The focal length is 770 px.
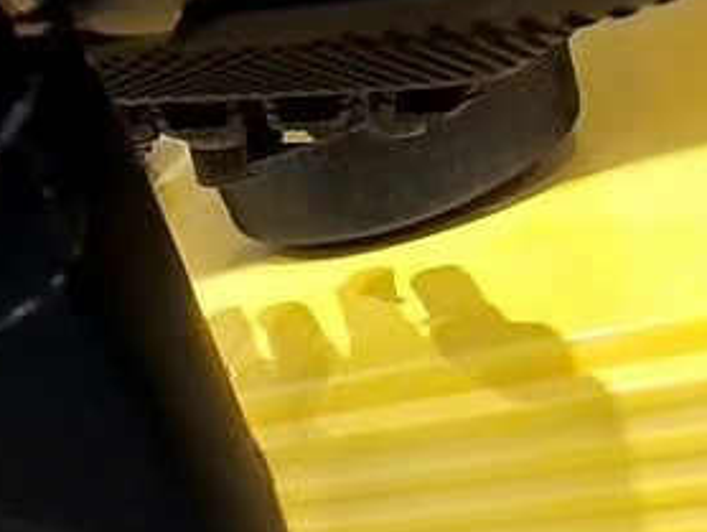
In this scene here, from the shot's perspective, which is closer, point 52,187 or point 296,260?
point 52,187

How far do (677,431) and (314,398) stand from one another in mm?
78

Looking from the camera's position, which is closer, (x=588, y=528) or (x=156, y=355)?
(x=156, y=355)

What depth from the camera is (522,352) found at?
0.596 feet

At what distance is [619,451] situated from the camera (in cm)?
17.3

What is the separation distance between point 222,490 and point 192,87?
41 mm

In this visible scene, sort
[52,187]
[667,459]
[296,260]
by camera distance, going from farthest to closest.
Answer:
[296,260] > [667,459] > [52,187]

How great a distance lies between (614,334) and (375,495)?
0.06 metres

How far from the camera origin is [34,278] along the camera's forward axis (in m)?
0.06

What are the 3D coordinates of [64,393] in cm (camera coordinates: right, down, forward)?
(-2.4, 1.0, 6.0)

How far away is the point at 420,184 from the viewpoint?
0.22 meters

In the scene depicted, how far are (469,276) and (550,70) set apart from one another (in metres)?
0.06

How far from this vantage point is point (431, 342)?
0.647 ft

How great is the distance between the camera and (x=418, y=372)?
187 millimetres

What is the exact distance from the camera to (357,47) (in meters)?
0.07

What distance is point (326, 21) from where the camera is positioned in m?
0.07

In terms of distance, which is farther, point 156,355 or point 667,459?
point 667,459

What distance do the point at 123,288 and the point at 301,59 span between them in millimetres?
29

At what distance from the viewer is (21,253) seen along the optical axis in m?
0.06

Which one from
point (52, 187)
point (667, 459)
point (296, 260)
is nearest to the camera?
point (52, 187)

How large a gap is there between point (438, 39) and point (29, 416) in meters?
0.05

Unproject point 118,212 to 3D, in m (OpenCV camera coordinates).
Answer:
(-0.020, -0.005, 0.062)

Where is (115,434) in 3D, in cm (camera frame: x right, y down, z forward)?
(-2.0, 1.4, 6.3)
